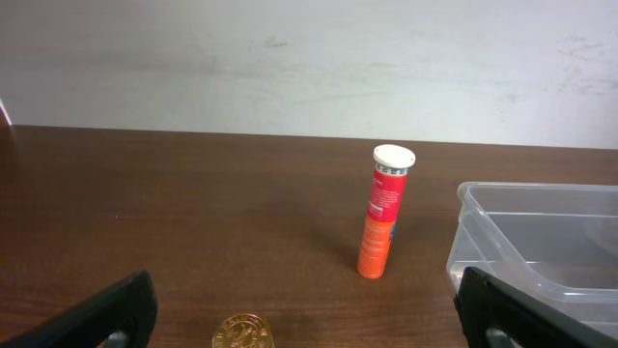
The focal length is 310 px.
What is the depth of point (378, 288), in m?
0.308
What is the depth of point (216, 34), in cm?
53.8
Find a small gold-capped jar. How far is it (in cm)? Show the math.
Location: (243, 333)
Endpoints: (216, 331), (269, 331)
Apparent span = 269 - 216 = 53 px
Real span ≈ 3.5 cm
Depth = focal length * real span / apparent span = 310 * 3.5 / 53 = 20.5 cm
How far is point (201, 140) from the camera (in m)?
0.590
